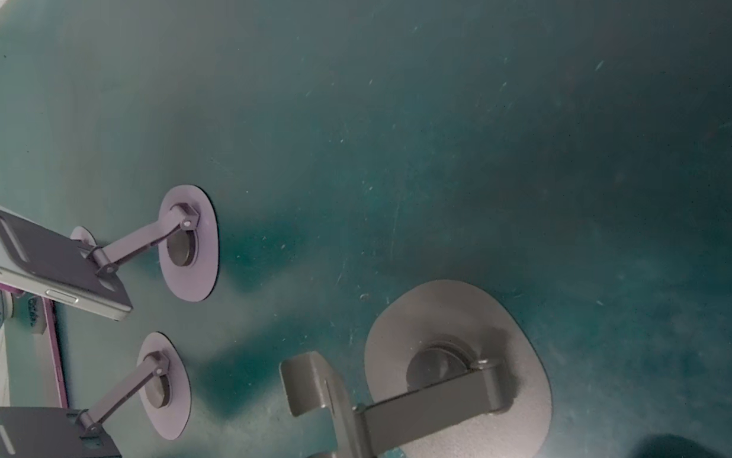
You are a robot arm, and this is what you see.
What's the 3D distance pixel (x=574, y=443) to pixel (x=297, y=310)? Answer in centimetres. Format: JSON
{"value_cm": 15.0}

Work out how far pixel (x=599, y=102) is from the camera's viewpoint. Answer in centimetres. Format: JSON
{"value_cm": 15.9}

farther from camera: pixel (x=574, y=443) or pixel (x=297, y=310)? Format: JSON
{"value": "pixel (x=297, y=310)"}

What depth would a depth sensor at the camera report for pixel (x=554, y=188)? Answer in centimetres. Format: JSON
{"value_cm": 16.6}

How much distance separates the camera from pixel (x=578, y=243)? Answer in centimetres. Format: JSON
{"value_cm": 16.1}

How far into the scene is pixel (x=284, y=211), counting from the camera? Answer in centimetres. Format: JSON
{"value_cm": 24.5}

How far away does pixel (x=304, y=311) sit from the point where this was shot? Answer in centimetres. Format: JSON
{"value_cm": 23.4}

